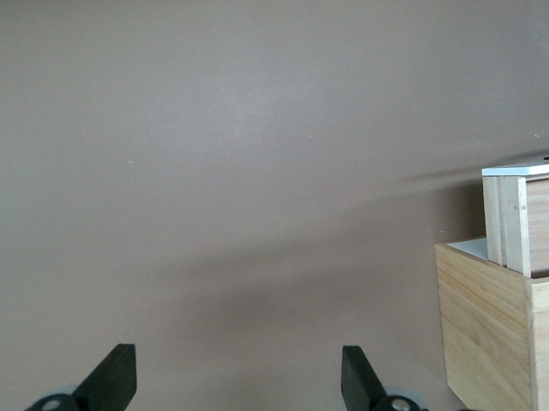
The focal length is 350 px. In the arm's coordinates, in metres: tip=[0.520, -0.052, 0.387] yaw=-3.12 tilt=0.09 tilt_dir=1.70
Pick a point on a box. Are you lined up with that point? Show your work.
Box: pixel (486, 316)
Spot straight below the gripper: (253, 215)
Gap right in the picture ≈ 0.312 m
Gap up in the picture ≈ -0.126 m
Picture right, in the arm's axes = (cos(yaw), sin(yaw)) = (cos(-3.12), sin(-3.12)) = (-1.000, -0.022)
Picture up, in the arm's axes = (-sin(yaw), cos(yaw)) = (0.022, -1.000)
Move = gap right × picture right + gap up × picture up = 0.312 × (-1.000, -0.022) + (-0.126) × (0.022, -1.000) = (-0.315, 0.119) m
New position = tip + move = (0.520, -0.052) + (-0.315, 0.119) = (0.205, 0.067) m
Length of the move = √((-0.315)² + 0.119²) = 0.337 m
Lined up (within 0.02 m)? 0.337 ≥ 0.02, so no
